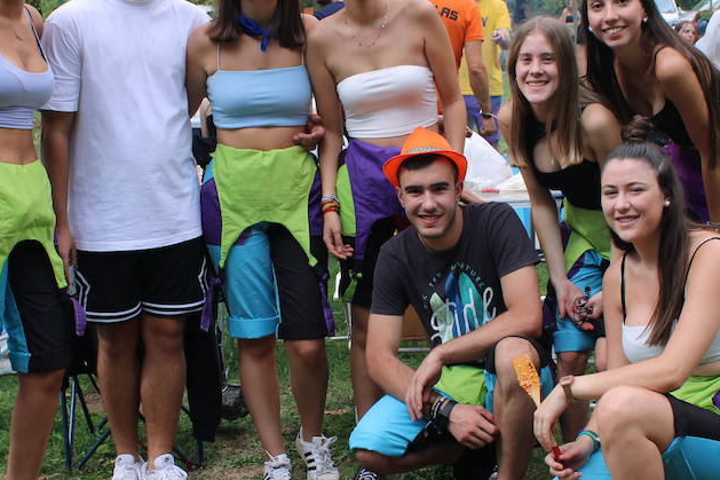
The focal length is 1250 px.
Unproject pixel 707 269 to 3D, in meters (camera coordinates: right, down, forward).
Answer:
(0.97, 0.08, 3.50)

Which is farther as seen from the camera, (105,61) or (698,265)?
(105,61)

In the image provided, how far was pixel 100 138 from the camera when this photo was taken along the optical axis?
4235 mm

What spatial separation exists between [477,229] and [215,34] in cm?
112

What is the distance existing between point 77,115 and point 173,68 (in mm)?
364

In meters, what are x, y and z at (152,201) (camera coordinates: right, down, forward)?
(-0.70, -0.13, 4.27)

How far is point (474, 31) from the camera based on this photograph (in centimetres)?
738

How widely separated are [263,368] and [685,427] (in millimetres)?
1712

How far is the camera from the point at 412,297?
4310 mm

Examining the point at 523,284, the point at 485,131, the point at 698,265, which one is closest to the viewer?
the point at 698,265

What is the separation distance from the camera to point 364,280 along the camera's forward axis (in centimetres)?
472

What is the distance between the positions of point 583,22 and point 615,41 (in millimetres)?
164

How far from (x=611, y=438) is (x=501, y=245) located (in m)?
1.00

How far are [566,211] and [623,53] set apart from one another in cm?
62

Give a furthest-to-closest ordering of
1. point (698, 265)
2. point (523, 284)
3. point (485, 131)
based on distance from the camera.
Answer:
point (485, 131), point (523, 284), point (698, 265)

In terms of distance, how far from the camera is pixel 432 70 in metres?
4.64

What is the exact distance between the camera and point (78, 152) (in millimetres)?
4249

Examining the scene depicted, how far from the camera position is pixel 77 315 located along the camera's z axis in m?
4.30

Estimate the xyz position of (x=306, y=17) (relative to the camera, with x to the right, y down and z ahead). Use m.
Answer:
(-0.19, -0.80, 4.55)

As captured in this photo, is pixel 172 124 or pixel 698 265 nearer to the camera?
pixel 698 265

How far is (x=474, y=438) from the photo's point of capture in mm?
4011

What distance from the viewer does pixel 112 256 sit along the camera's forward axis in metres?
4.29

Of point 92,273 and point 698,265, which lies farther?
point 92,273
